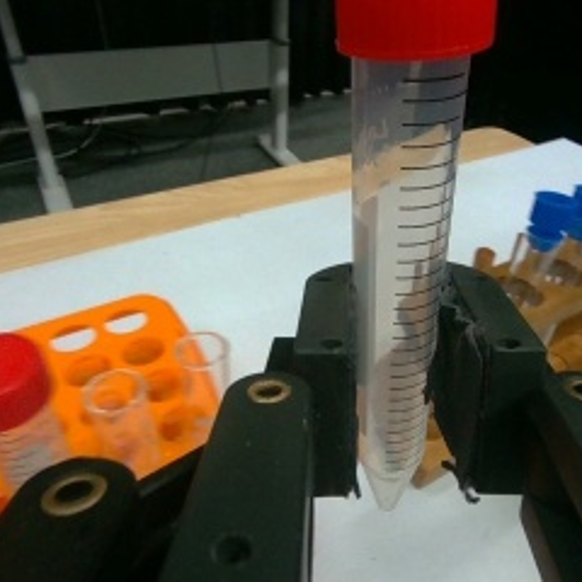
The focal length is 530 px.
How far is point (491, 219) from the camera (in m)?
0.437
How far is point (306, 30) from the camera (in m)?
2.164
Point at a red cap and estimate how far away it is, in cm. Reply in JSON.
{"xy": [386, 30], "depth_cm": 6.3}
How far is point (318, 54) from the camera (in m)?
2.259
